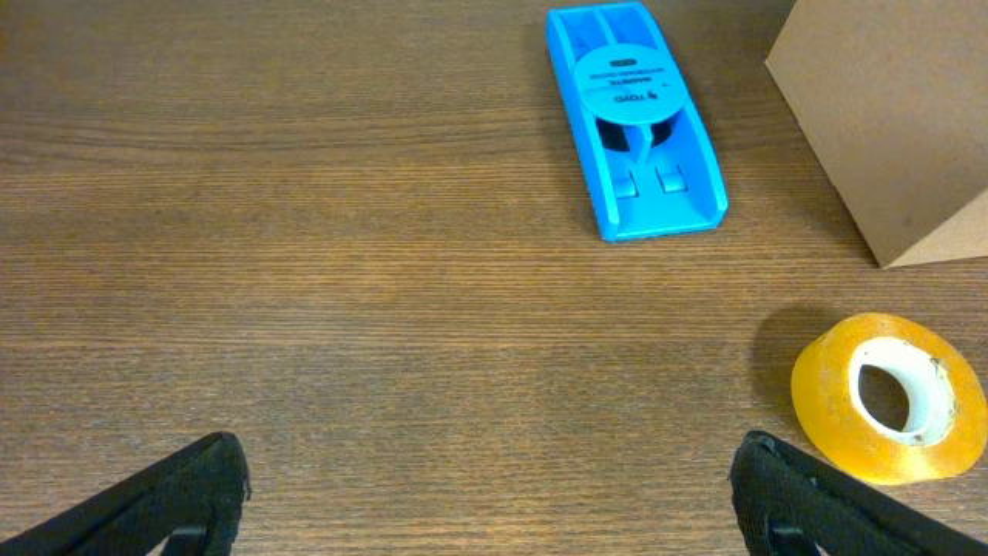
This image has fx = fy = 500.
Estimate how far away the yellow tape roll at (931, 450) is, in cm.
17.2
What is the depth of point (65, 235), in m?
0.235
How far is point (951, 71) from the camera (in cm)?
16.5
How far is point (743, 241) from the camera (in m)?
0.221
